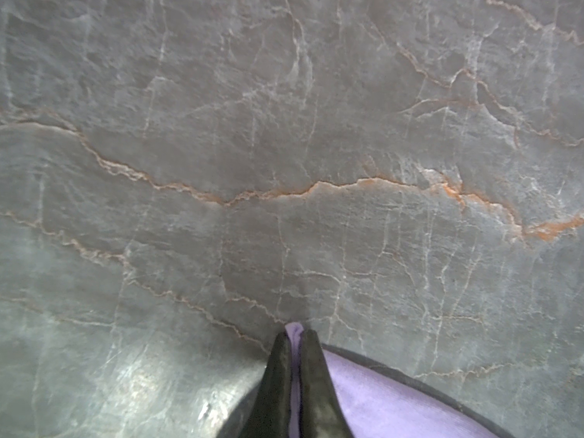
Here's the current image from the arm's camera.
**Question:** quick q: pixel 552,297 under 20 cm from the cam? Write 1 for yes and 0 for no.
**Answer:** 1

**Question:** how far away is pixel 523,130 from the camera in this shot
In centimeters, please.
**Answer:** 10.4 cm

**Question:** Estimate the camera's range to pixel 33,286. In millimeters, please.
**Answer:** 86 mm

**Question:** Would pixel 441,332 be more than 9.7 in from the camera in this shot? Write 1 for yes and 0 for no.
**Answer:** 0

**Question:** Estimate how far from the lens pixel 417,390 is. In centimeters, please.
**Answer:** 11.0 cm

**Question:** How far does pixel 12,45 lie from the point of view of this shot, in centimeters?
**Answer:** 7.7 cm

